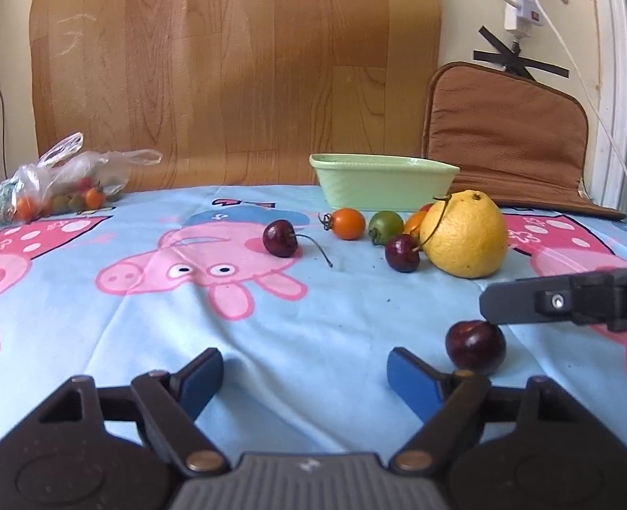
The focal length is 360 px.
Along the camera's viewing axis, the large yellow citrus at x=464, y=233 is 0.222m out.
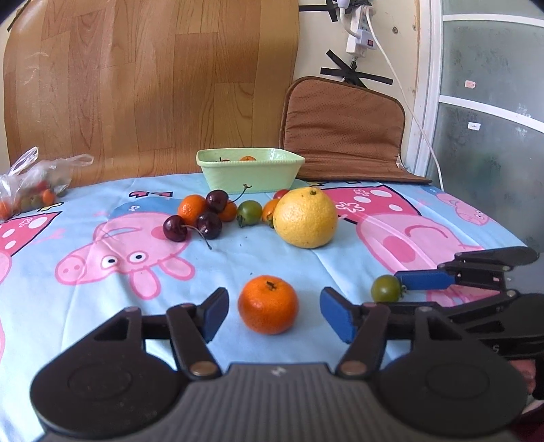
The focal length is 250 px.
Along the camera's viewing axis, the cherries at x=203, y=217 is 0.259m out.
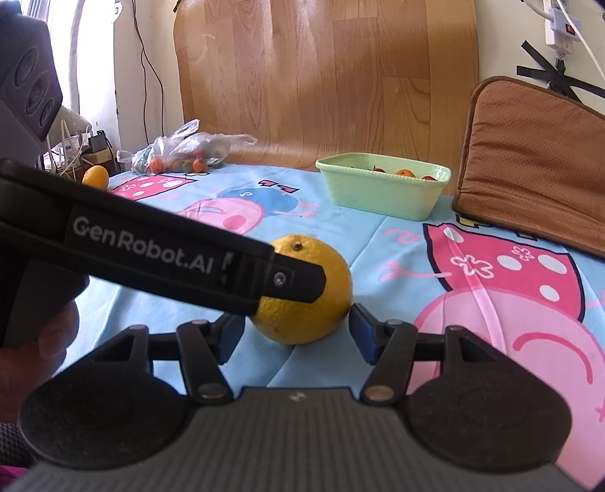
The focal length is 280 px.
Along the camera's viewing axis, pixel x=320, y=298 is 0.128m out.
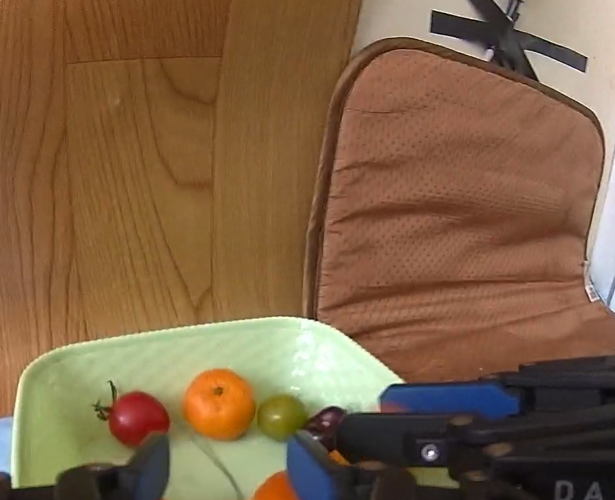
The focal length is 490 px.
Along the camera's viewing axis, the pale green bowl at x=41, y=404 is 0.194m out.
